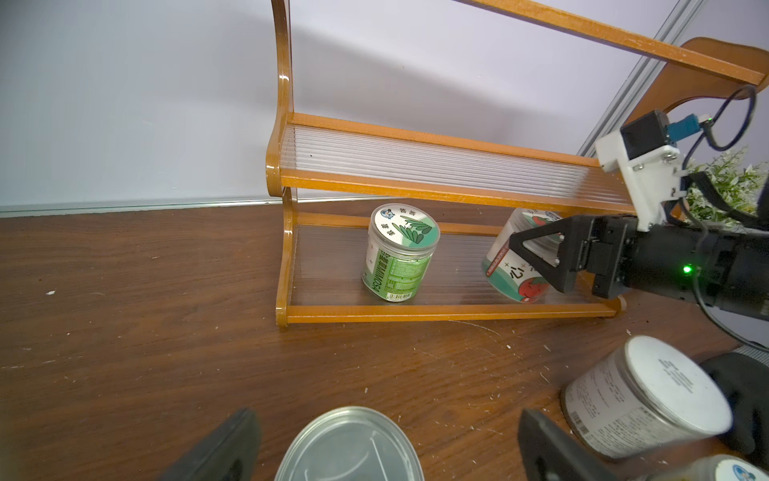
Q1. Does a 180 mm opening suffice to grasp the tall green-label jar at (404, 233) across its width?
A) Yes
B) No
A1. A

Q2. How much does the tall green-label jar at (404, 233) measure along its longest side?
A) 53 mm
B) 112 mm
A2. B

